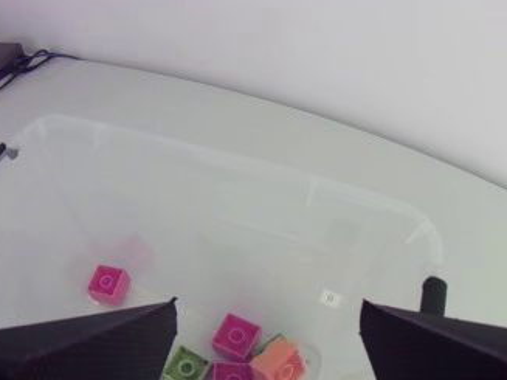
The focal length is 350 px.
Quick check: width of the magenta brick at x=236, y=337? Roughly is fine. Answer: 3cm
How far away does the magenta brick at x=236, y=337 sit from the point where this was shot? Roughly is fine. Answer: 28cm
